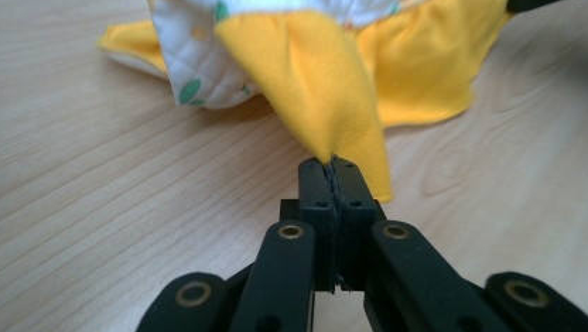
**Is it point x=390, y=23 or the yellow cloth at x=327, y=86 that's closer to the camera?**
Should be the yellow cloth at x=327, y=86.

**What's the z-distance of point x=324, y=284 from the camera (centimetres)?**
Estimated at 8.1cm.

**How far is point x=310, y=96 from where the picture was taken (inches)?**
4.2in, roughly.

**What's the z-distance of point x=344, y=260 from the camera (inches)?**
3.2in from the camera.

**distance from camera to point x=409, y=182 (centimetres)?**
Maybe 17.0cm.

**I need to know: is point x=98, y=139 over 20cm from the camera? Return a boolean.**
false

